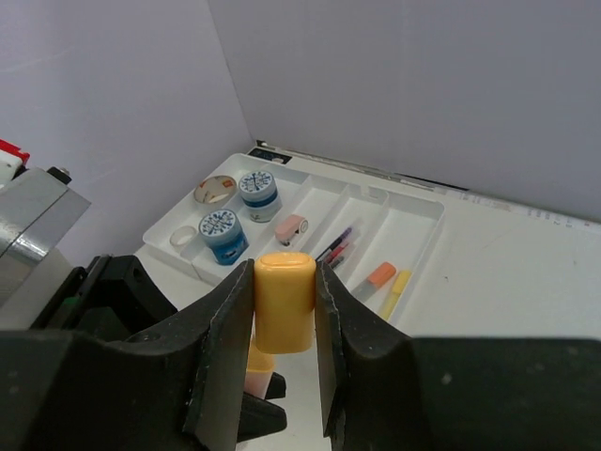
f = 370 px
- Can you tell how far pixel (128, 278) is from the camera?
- 176 mm.
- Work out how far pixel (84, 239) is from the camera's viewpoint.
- 636 mm.
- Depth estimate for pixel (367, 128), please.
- 689 mm.
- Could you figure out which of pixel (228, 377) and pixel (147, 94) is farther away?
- Pixel (147, 94).
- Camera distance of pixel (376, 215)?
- 601 mm.
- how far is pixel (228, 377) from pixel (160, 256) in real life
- 600 mm.
